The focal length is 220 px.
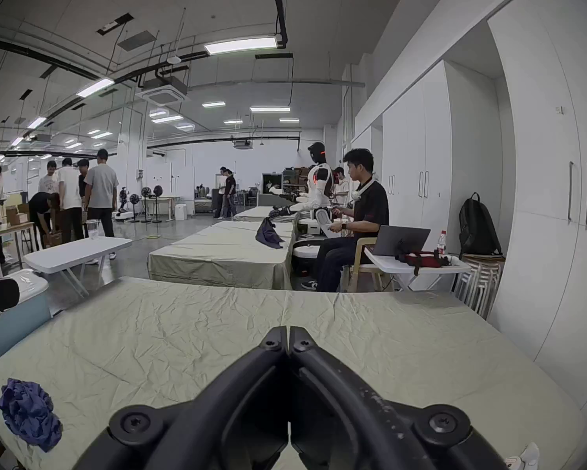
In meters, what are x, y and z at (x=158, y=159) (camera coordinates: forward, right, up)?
(7.059, -5.074, 2.824)

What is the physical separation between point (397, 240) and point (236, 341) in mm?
973

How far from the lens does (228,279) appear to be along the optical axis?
156.7 centimetres

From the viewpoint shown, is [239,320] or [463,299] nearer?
[239,320]

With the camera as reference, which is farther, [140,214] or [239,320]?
[140,214]

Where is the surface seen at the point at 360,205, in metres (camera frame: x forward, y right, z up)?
(1.692, 0.530, 0.228)

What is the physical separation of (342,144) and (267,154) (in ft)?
8.645

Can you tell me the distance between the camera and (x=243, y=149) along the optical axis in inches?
294.76

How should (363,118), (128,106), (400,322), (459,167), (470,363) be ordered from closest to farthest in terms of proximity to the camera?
(470,363) < (400,322) < (459,167) < (363,118) < (128,106)

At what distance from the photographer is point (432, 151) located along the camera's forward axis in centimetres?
174.1

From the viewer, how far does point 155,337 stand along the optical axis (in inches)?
25.84

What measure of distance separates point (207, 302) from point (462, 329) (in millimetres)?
1149

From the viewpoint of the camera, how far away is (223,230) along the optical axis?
2.647 meters

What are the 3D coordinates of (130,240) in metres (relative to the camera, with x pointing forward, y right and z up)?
(1.097, -0.971, -0.034)

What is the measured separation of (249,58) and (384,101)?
4845 millimetres

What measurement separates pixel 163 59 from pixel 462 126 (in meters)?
6.473

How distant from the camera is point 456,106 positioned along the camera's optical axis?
4.423 ft

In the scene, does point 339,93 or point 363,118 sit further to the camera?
point 339,93

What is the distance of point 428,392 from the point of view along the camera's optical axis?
455 millimetres

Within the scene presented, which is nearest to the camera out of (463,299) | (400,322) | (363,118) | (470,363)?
(470,363)

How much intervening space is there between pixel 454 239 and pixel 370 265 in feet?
2.593

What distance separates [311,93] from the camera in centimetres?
661.0

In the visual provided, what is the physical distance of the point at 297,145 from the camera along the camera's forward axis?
7484 millimetres
